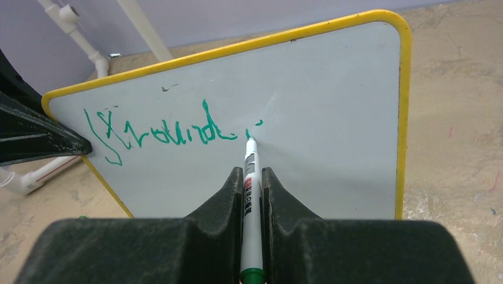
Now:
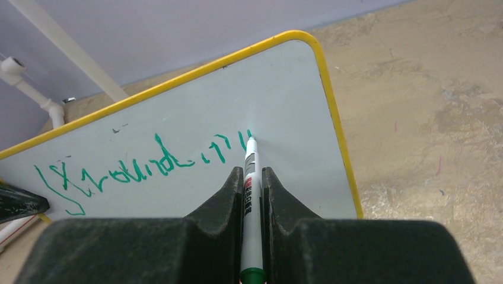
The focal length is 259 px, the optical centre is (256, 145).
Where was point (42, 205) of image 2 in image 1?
[85, 147]
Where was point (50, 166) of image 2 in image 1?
[98, 112]
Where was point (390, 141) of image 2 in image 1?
[441, 146]
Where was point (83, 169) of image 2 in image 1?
[127, 122]
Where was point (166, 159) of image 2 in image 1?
[209, 128]
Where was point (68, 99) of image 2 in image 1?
[113, 55]
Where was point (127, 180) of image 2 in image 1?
[167, 141]
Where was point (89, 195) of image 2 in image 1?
[128, 148]
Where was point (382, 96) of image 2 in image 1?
[440, 97]
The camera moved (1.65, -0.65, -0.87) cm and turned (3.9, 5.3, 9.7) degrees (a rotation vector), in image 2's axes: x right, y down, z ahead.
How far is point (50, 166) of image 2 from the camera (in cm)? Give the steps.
Match in image 1: (98, 112)
Lens distortion: small
With the camera's turn undone = (98, 112) rotated by (-3.9, -5.3, -9.7) degrees = (62, 159)
Disparity in x = 62 - 50 = 12 px
Pixels from centre = 62 - 256 = -194 px
Depth = (focal length · move right - pixels from centre · move ahead) / disparity = (259 · 1.65 - (-194) · (-0.87)) / 12 = (427.35 - 168.78) / 12 = 258.57 / 12 = 21.5 cm
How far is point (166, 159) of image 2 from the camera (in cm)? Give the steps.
Match in image 1: (209, 128)
Lens distortion: small
With the camera's turn undone = (209, 128) rotated by (-3.9, -5.3, -9.7) degrees = (183, 156)
Disparity in x = 183 - 166 = 17 px
Pixels from centre = 183 - 256 = -73 px
Depth = (focal length · move right - pixels from centre · move ahead) / disparity = (259 · 1.65 - (-73) · (-0.87)) / 17 = (427.35 - 63.51) / 17 = 363.84 / 17 = 21.4 cm
